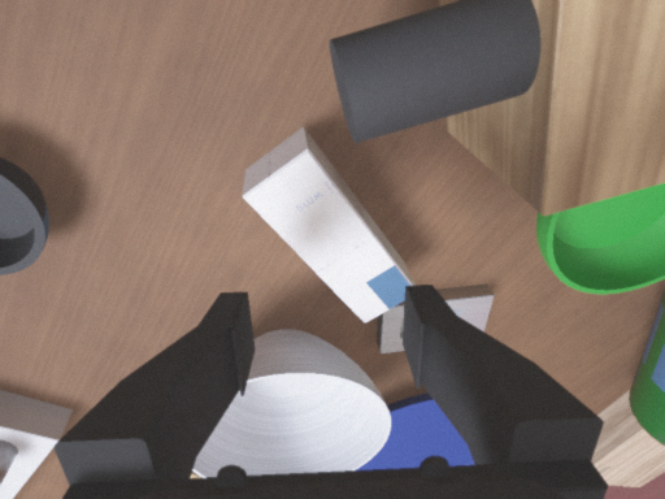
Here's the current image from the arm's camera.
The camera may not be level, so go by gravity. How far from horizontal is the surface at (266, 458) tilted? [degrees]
68

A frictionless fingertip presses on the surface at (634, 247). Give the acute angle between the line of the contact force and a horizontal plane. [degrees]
46

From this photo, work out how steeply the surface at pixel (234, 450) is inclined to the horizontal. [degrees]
67

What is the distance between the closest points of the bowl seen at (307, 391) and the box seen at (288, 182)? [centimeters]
1.9

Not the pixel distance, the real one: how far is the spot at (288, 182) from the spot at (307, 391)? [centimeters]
14.9

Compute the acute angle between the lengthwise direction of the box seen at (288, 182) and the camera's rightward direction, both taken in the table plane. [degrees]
56

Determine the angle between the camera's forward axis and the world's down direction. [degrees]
36

